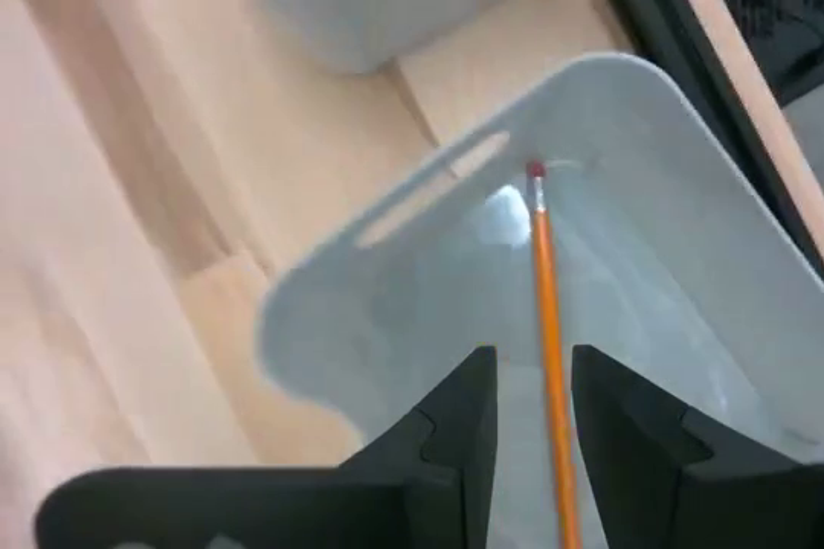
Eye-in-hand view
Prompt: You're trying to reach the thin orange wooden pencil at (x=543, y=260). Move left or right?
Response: right

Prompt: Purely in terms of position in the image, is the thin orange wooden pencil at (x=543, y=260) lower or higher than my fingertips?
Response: higher

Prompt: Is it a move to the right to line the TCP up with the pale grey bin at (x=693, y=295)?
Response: yes

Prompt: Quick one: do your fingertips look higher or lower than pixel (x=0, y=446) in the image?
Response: higher

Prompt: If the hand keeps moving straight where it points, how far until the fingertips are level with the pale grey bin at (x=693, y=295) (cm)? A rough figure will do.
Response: about 10 cm

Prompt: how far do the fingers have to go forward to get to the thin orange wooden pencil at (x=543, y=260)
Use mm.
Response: about 102 mm

